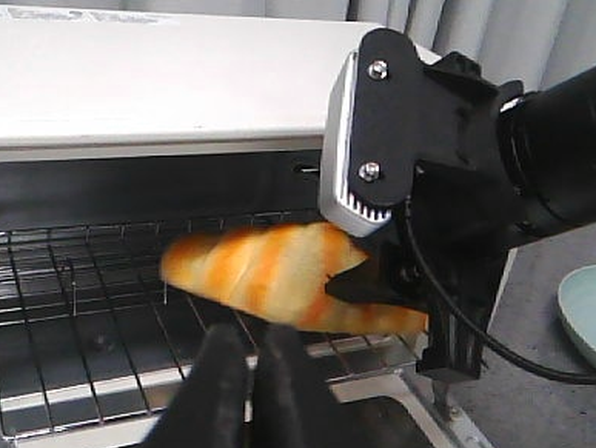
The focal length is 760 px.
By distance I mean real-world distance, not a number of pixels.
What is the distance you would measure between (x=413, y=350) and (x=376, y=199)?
0.881 feet

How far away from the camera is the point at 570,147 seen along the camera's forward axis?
0.878 feet

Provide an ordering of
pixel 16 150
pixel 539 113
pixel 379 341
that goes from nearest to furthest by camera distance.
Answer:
pixel 539 113
pixel 16 150
pixel 379 341

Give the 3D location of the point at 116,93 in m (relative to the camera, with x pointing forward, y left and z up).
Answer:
(0.375, 0.092, 0.066)

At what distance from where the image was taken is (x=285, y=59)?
0.48 m

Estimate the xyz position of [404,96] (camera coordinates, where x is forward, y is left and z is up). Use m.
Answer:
(0.269, -0.038, 0.045)

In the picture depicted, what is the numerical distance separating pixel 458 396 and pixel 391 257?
24.2 cm

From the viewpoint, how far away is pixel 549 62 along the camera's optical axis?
944 mm

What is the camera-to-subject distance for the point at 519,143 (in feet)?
0.94

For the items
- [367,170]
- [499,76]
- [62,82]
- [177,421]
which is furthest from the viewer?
[499,76]

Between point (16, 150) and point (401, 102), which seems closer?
point (401, 102)

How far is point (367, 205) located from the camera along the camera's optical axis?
260mm

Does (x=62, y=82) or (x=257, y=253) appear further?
(x=257, y=253)

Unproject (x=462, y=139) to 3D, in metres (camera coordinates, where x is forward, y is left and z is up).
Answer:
(0.290, -0.062, 0.032)

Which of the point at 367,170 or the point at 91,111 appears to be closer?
the point at 367,170

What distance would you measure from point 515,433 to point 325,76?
0.860 ft

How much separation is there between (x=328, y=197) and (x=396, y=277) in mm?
76

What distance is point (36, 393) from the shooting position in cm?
41.0

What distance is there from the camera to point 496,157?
11.43 inches

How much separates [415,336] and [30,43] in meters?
0.29

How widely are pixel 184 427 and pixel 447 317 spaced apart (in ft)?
0.76

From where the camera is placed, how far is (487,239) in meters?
0.30

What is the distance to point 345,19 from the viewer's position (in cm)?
77.0
